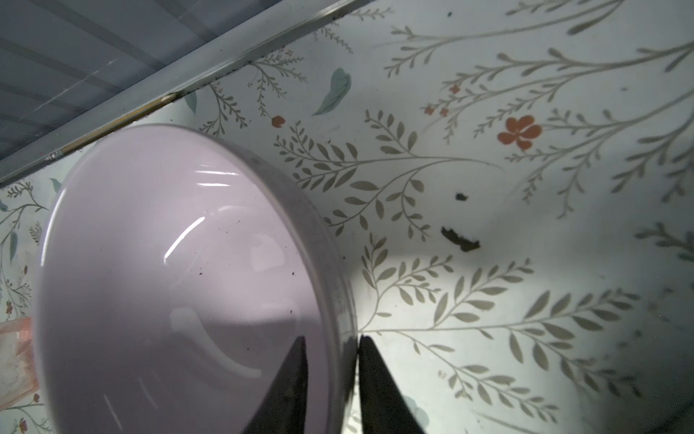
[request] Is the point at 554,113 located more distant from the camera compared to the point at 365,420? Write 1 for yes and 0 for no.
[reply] 1
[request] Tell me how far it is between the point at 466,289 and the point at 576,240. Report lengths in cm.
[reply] 4.7cm.
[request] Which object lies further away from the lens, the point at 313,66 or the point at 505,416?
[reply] The point at 313,66.
